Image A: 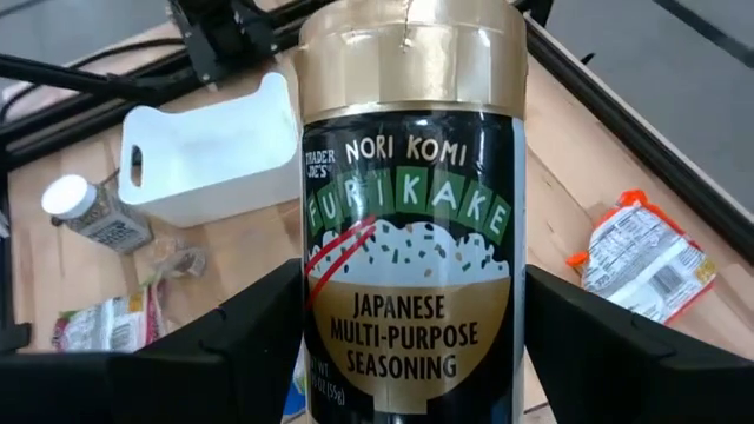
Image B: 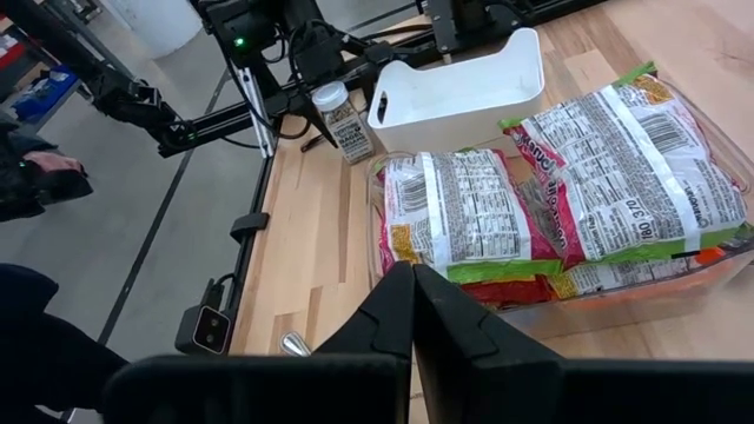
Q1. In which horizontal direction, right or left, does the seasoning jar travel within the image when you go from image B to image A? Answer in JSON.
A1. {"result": "left"}

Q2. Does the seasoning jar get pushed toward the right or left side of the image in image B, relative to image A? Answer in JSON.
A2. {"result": "right"}

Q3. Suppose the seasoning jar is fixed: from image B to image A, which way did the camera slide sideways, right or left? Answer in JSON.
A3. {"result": "right"}

